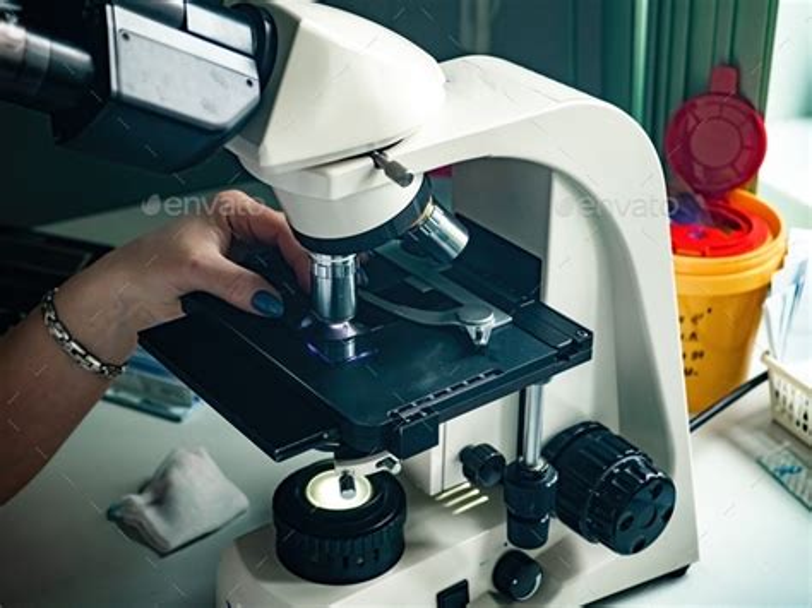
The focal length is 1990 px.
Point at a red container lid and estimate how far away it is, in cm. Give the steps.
Position in the image: (716, 137)
Opposite edges: (706, 194), (728, 65)
Apparent size = √((728 - 706)² + (194 - 65)²) = 131 px
Physical size ≈ 8.8 cm
Distance from the camera = focal length × physical size / apparent size = 1990 × 8.8 / 131 = 133.7 cm
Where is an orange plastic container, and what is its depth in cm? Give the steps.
Position in the image: (720, 237)
Opposite edges: (713, 401), (720, 65)
Apparent size = √((720 - 713)² + (401 - 65)²) = 336 px
Physical size ≈ 22.4 cm
Distance from the camera = focal length × physical size / apparent size = 1990 × 22.4 / 336 = 132.7 cm
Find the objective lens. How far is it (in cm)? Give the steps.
Position in the image: (333, 286)
Opposite edges: (329, 256), (336, 322)
Apparent size = √((336 - 329)² + (322 - 256)²) = 66 px
Physical size ≈ 3.5 cm
Distance from the camera = focal length × physical size / apparent size = 1990 × 3.5 / 66 = 105.5 cm
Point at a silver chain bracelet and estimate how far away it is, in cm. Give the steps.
Position in the image: (72, 343)
Opposite edges: (40, 307), (110, 379)
Apparent size = √((110 - 40)² + (379 - 307)²) = 100 px
Physical size ≈ 6.1 cm
Distance from the camera = focal length × physical size / apparent size = 1990 × 6.1 / 100 = 121.4 cm
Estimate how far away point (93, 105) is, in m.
0.91
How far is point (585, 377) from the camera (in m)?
1.13
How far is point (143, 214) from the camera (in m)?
1.57
